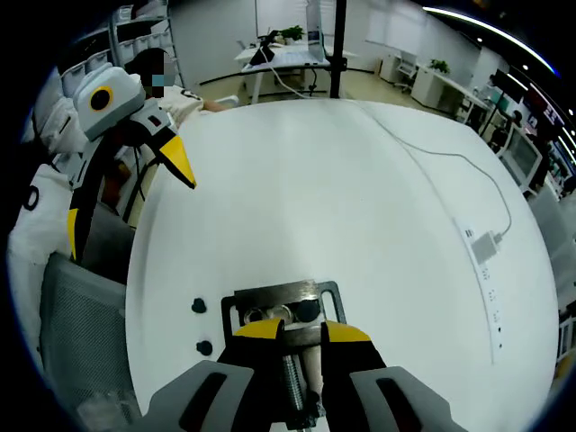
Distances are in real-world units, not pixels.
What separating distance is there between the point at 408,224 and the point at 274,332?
0.256 metres

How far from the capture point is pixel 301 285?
17.4 centimetres

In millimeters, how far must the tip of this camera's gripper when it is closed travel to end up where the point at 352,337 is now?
49

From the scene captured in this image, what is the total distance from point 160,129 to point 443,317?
1.280 feet

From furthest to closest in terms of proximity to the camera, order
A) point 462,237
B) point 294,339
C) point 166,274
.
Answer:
point 462,237, point 166,274, point 294,339

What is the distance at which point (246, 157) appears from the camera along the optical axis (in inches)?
13.01

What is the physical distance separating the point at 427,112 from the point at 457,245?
58.4cm

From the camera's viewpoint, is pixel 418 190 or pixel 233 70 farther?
pixel 233 70

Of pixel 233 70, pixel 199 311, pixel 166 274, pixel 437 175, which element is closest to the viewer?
pixel 199 311

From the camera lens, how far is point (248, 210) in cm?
27.0

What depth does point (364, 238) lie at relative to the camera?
0.247 meters

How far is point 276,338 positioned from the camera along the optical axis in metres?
0.083

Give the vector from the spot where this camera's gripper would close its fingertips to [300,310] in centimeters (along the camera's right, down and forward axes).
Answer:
(-0.2, 0.3, 1.6)

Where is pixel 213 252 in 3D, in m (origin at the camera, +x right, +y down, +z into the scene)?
(-0.111, 0.031, 0.236)

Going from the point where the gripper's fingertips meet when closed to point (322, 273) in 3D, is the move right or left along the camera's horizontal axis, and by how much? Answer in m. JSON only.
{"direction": "right", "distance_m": 0.026}

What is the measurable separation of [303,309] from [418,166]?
14.39 inches

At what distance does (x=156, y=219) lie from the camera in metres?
0.262

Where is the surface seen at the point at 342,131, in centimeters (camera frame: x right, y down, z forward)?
(9.9, -21.5, 37.5)

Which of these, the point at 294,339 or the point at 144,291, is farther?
the point at 144,291

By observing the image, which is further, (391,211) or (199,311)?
(391,211)

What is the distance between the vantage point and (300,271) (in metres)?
0.225

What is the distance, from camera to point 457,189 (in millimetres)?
304

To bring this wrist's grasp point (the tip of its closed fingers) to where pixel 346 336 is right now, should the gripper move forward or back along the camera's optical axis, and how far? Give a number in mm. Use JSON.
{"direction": "back", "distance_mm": 41}

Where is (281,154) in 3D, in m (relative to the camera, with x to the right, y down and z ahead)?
(-0.030, -0.138, 0.332)

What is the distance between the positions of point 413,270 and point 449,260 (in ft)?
0.262

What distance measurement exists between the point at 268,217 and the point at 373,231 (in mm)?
147

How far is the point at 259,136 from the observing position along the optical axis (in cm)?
36.5
